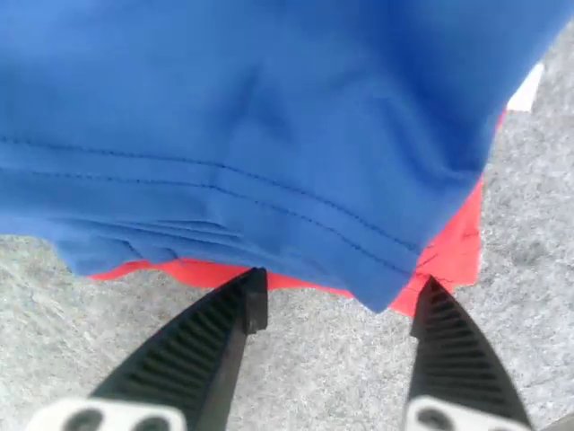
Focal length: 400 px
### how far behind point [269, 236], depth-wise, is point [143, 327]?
0.062m

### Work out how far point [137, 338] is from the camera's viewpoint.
0.196m

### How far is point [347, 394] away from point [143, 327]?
0.105m

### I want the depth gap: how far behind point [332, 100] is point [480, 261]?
0.049m

